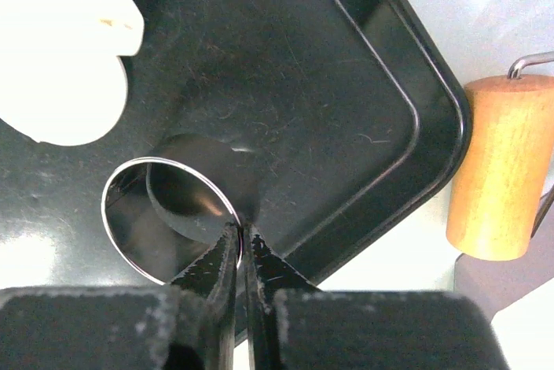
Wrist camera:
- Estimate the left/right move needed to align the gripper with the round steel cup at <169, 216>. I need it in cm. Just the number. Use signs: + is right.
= -3.9
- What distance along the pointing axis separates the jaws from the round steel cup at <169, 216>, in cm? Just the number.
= 2.3
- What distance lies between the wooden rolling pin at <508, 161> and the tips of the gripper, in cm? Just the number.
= 13.4
